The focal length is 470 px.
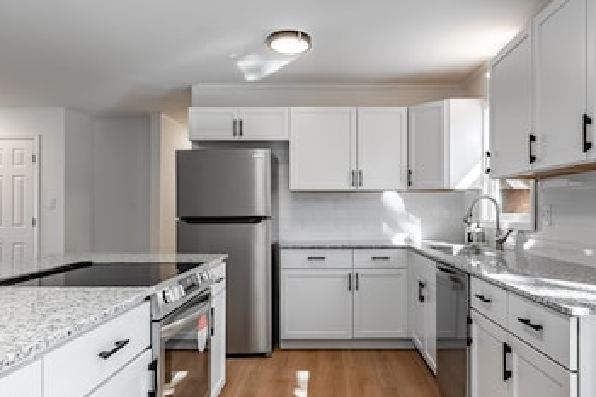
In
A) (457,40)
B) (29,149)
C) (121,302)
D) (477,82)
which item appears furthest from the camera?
(29,149)

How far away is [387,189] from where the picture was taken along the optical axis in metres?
4.19

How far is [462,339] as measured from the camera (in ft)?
7.37

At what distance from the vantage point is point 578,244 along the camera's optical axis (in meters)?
2.34

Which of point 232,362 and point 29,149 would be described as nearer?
point 232,362

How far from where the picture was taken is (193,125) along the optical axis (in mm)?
4295

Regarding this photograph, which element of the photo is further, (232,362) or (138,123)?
(138,123)

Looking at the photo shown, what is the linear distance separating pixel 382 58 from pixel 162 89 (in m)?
2.36

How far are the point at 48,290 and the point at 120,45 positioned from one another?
2.64m

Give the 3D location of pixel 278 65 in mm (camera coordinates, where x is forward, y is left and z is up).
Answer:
(4043, 149, 1120)

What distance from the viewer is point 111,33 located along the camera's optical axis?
3.44m

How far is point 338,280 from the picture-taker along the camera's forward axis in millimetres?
3940

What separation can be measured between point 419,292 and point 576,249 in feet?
4.22

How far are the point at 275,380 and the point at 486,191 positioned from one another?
2.25 metres

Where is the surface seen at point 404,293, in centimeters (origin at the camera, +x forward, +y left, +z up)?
(389, -91, -81)

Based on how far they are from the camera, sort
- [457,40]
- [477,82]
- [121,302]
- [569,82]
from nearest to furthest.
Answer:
[121,302] < [569,82] < [457,40] < [477,82]

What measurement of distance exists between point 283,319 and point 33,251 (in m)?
3.66

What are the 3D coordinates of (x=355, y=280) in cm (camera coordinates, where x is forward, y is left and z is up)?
(392, -50, -70)

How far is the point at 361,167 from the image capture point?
417 centimetres

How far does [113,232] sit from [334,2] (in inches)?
192

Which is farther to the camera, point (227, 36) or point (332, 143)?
point (332, 143)

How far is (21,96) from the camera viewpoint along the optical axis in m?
5.34

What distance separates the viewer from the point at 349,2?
9.20 ft
